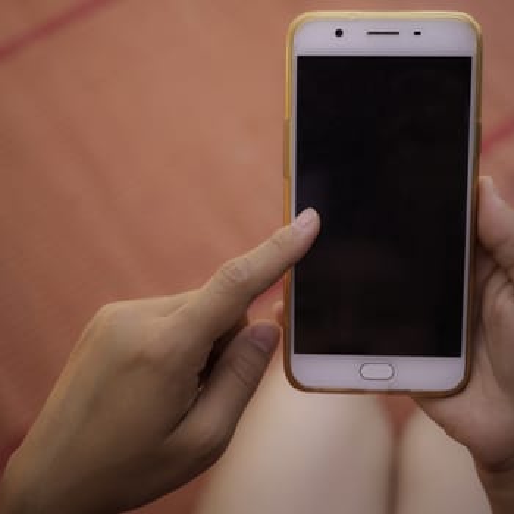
The z-distance from the camera to point column 241, row 215 is 55 cm.
Looking through the camera, the gold phone case near column 287, row 184 is about 42 cm away.
In this image, the depth of the smartphone near column 382, row 200 is roughly 43 cm.
Point column 344, row 44 appears at a camera distance of 42 cm.
Measured from the camera, point column 279, row 432 is 47 cm away.
From the viewpoint of this photo, point column 507, row 410 is 41 cm away.
